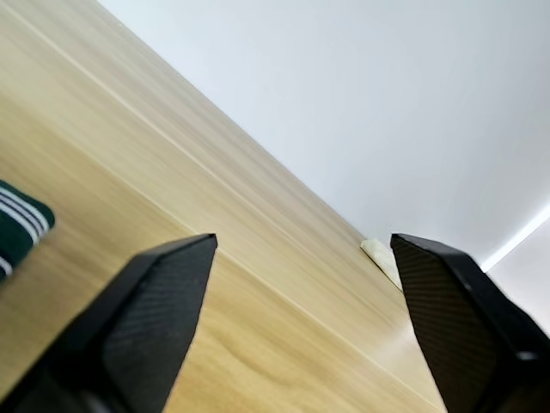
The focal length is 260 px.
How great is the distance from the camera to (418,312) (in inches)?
3.13

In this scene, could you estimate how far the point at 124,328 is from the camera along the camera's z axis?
5.9 centimetres

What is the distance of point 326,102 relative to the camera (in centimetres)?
57.7

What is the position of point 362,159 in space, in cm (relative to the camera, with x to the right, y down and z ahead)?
(20.7, -14.9, 63.4)

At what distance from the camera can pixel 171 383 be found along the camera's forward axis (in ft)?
0.255

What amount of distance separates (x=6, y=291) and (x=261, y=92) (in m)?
0.562

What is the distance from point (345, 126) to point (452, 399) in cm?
60.7

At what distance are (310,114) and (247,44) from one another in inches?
7.32

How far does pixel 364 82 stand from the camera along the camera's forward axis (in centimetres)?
56.3

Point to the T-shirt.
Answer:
(17, 225)

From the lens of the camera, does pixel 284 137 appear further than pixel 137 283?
Yes

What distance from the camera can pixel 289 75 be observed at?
1.803 feet

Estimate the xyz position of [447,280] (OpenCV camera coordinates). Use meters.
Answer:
(0.041, 0.014, 0.063)

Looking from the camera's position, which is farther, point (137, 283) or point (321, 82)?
point (321, 82)

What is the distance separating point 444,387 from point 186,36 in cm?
64.1

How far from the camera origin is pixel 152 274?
66 millimetres

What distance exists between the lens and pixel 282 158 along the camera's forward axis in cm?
62.5
